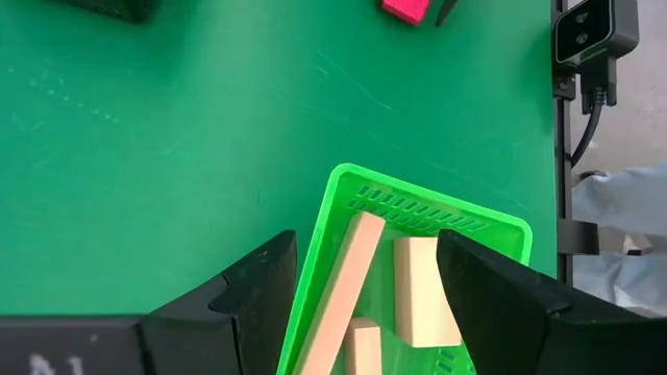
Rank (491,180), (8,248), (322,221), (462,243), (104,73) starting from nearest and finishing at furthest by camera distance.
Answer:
(462,243) < (322,221) < (8,248) < (104,73) < (491,180)

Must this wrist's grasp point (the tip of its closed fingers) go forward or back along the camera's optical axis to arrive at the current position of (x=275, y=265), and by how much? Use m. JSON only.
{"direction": "back", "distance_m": 0.030}

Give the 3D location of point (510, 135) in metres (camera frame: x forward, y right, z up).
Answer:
(0.244, 0.126, 0.040)

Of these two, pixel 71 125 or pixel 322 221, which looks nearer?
pixel 322 221

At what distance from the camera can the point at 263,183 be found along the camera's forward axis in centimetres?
20.6

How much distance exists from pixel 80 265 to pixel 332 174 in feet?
0.480

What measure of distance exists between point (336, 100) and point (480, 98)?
10.8cm

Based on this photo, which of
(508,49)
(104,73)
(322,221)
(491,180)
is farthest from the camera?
(508,49)

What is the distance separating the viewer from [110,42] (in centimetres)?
20.4

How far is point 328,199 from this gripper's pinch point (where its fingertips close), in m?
0.048

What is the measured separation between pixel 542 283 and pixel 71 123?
0.778 ft

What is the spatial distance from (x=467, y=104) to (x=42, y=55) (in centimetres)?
27.2

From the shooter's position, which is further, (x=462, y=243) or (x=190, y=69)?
(x=190, y=69)

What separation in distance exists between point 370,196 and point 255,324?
4.66 inches

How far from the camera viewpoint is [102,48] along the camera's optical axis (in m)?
0.202

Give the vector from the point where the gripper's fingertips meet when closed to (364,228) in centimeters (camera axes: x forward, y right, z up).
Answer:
(6.9, 0.5, -0.1)

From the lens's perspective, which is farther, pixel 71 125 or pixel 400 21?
pixel 400 21

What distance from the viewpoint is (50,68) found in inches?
7.69

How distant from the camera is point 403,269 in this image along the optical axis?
0.190m

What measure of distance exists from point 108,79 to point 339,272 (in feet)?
0.581

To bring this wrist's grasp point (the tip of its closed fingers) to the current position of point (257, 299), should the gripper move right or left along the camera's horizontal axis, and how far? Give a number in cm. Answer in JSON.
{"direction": "left", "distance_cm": 2.6}

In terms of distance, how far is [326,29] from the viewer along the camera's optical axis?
0.764ft

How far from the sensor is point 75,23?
0.665 feet

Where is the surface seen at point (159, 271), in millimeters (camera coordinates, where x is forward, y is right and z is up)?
(187, -98, -45)

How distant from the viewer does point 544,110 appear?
9.98 inches

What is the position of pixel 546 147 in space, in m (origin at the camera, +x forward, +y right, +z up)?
(0.247, 0.155, 0.032)

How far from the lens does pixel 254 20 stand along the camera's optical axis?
8.82 inches
